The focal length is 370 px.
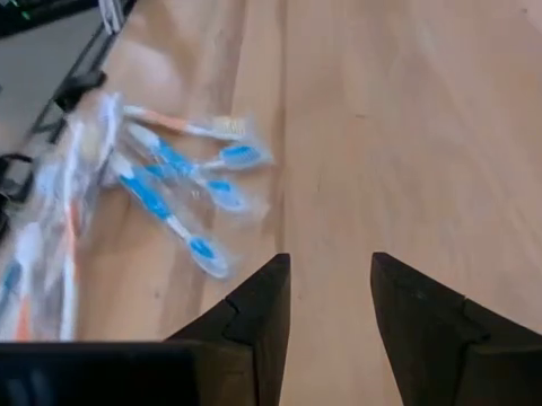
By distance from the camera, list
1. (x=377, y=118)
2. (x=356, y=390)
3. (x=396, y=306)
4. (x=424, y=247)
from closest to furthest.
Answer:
(x=396, y=306)
(x=356, y=390)
(x=424, y=247)
(x=377, y=118)

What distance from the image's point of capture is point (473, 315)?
6.4cm

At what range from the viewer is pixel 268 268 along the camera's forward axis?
0.091 m

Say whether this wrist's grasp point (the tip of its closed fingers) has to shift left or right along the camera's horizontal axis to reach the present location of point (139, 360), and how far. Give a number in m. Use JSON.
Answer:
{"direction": "left", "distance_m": 0.030}

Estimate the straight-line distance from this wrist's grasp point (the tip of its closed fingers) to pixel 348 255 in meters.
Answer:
0.087

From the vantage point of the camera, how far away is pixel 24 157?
35.6 cm

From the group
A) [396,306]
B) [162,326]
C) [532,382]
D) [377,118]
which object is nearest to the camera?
[532,382]

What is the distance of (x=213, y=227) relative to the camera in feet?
0.768

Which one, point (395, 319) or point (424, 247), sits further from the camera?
point (424, 247)

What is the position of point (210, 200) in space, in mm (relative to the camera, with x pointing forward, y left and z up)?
(250, 40, 2)

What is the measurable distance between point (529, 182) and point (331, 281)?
11.6cm

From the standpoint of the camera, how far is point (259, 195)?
237 mm

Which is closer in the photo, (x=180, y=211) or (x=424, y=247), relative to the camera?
(x=424, y=247)

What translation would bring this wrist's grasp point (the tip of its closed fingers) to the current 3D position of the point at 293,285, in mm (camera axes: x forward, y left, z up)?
(83, 6, -25)

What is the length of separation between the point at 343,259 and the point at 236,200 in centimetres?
8.5

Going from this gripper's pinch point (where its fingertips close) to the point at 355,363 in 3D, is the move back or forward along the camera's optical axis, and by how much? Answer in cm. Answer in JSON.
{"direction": "forward", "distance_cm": 5.1}

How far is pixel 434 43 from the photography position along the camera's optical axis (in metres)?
0.272

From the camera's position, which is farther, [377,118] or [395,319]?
[377,118]

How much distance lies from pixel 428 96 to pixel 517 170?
0.081 metres

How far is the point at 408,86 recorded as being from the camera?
0.831 ft

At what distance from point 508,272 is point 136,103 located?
33.9 centimetres

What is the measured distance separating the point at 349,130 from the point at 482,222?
0.106 meters

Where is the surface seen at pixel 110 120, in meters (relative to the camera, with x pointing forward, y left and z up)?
(0.304, 0.130, 0.068)

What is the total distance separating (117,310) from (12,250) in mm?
127

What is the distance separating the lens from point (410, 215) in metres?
0.193

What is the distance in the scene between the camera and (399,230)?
0.190 m

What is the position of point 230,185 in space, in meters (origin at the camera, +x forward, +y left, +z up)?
(0.251, 0.027, 0.012)
